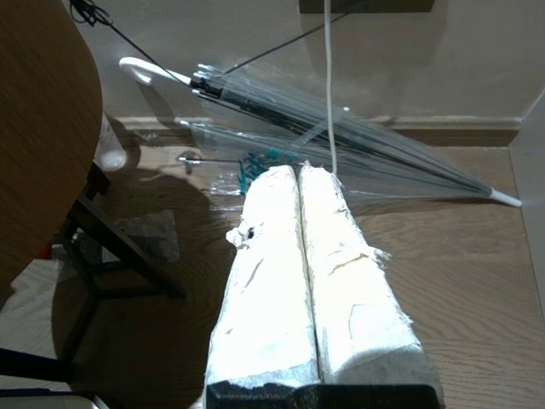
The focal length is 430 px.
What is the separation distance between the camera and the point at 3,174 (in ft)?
0.86

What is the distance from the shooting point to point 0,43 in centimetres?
24.1

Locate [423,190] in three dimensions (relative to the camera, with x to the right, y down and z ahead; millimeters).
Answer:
(264, -22, 757)

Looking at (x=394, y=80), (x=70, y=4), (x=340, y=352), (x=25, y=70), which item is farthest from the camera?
(x=394, y=80)

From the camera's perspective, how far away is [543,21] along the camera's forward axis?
1.885 ft

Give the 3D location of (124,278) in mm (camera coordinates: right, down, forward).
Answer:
(-263, 132, 744)

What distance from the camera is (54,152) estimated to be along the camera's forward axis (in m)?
0.30

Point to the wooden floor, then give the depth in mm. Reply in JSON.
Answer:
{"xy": [464, 284], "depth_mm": 722}

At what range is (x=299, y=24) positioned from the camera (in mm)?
600

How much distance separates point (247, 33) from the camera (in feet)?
2.04

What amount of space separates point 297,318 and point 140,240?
76.3 centimetres

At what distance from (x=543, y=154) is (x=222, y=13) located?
21.63 inches

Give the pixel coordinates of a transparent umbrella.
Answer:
(319,132)

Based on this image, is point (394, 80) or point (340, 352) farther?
point (394, 80)

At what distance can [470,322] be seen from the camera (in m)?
0.70

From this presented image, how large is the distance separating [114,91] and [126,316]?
40.0 cm

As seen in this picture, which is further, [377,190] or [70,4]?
[377,190]

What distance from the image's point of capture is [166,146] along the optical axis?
2.896 feet

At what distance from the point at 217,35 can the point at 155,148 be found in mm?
333
